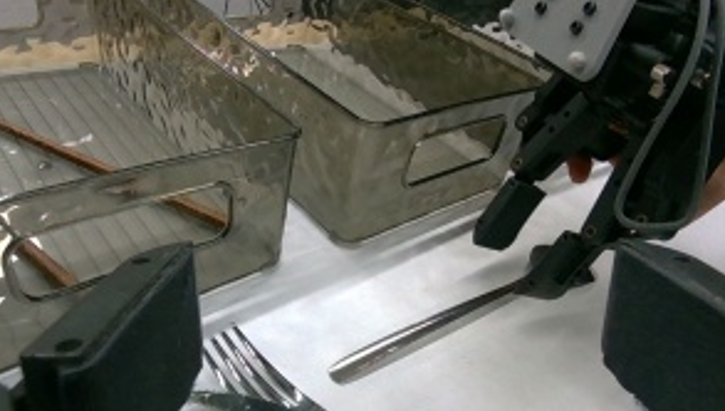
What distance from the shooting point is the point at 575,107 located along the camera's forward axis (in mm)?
248

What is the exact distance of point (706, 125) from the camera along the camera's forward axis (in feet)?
0.635

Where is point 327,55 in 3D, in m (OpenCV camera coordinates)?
(-0.032, -0.138, 0.505)

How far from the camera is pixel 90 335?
0.211 feet

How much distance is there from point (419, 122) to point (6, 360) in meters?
0.201

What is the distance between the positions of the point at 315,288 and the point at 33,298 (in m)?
0.122

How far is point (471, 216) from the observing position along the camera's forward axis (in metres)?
0.344

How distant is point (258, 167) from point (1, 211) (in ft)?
0.303

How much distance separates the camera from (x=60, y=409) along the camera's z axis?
60 millimetres

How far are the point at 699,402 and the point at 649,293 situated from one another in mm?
17

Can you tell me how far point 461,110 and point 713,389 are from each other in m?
0.228

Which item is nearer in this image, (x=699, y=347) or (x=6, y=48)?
(x=699, y=347)

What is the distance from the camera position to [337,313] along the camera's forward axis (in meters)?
0.255

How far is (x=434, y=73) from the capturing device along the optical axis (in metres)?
0.409

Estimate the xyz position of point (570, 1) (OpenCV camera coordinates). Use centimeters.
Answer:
(7.8, -7.6, 20.4)

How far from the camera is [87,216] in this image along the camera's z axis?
0.185 metres

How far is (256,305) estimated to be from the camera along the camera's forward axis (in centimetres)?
24.9

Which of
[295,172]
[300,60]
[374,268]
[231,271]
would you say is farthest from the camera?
[300,60]

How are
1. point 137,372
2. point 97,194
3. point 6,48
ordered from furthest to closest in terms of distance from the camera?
point 6,48, point 97,194, point 137,372

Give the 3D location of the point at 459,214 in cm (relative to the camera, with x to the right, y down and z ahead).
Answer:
(6.2, 0.6, 34.4)

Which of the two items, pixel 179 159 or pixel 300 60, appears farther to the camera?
pixel 300 60

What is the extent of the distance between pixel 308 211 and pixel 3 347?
0.535 feet

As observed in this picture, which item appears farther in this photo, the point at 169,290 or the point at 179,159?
the point at 179,159
